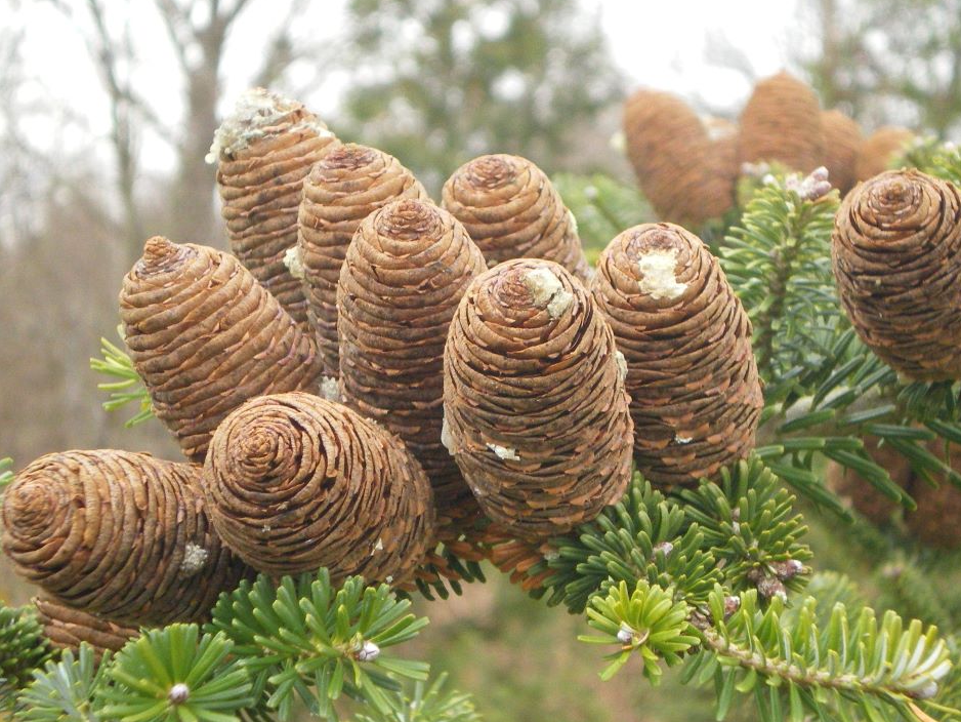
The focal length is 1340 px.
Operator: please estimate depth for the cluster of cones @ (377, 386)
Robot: 233 millimetres
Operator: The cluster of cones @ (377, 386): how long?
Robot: 127 millimetres
